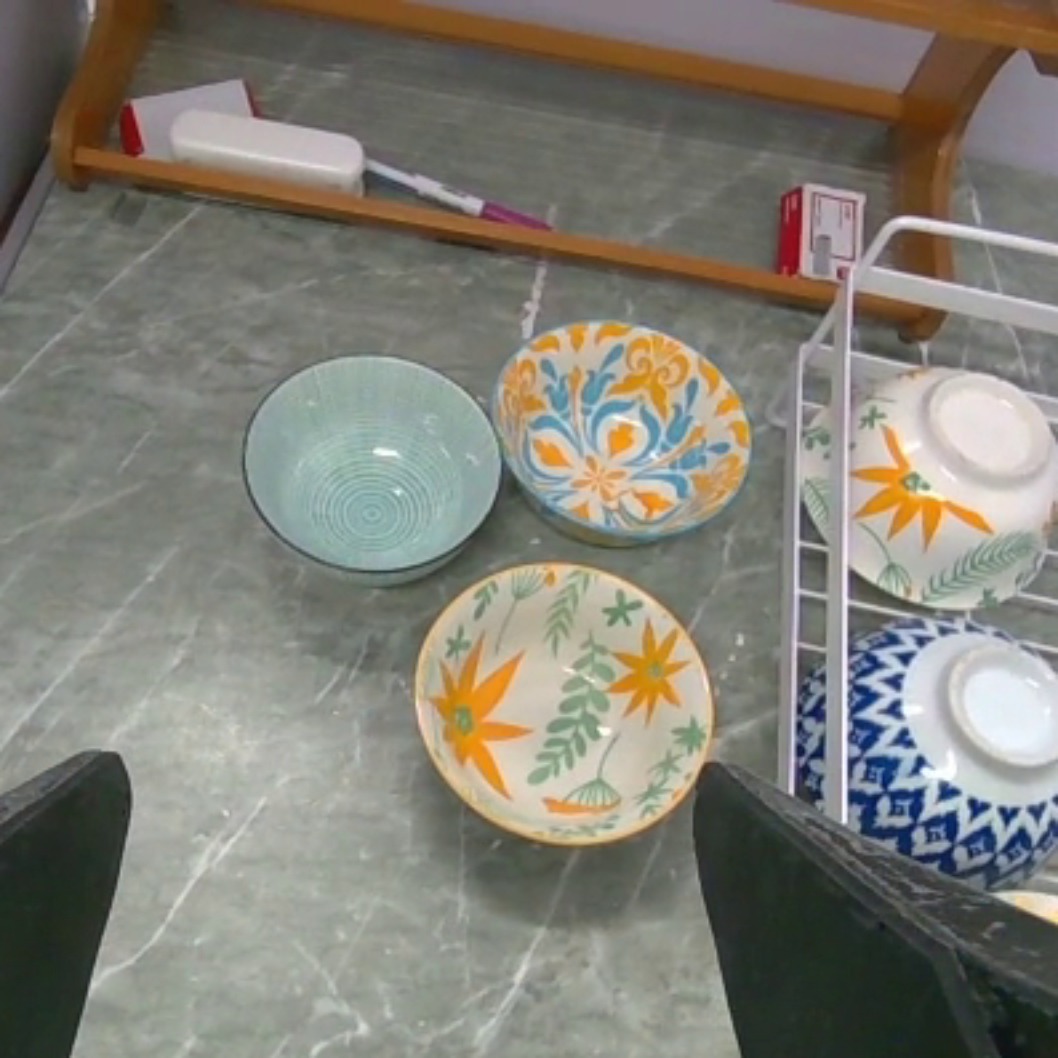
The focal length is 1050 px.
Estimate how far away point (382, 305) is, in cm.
56.3
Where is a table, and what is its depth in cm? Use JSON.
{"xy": [182, 880], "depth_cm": 42.7}
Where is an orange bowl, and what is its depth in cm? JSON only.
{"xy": [624, 433], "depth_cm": 52.5}
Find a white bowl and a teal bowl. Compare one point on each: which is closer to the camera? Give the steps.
White bowl: at (931, 483), depth ≈ 43.3 cm
Teal bowl: at (374, 467), depth ≈ 48.4 cm
Compare the depths: 43.3 < 48.4
Answer: white bowl
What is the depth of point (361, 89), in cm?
63.1
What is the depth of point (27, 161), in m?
0.602
